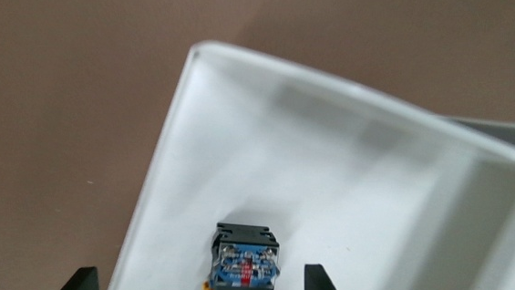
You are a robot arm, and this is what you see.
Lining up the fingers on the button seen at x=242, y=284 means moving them 2.2 cm right and 3.5 cm down.
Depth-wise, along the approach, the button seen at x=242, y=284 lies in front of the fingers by 5.2 cm.
